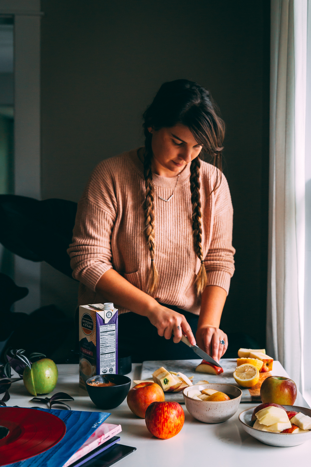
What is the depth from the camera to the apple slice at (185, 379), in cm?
93.0
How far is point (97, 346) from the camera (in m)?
0.94
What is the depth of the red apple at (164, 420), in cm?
71.2
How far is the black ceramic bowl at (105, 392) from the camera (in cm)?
83.2
